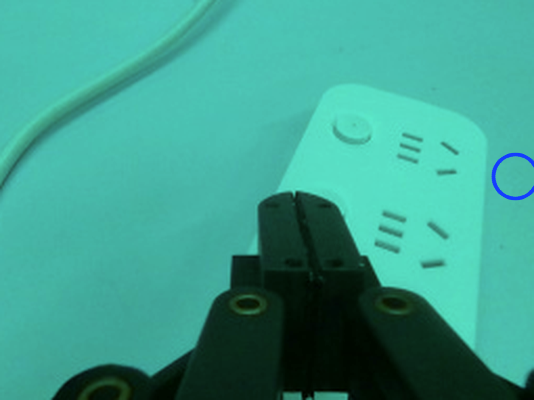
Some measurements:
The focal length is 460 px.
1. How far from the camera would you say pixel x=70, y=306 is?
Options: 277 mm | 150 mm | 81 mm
150 mm
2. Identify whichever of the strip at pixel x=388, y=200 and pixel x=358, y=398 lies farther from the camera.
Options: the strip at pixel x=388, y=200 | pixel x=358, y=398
the strip at pixel x=388, y=200
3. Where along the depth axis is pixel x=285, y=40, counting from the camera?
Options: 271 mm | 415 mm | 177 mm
271 mm
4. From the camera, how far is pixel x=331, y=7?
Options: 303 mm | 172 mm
303 mm
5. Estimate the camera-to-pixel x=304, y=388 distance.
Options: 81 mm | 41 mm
81 mm
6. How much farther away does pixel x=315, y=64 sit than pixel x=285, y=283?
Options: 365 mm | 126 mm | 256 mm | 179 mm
179 mm
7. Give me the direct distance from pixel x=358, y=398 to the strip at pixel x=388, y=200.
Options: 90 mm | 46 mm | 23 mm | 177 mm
90 mm
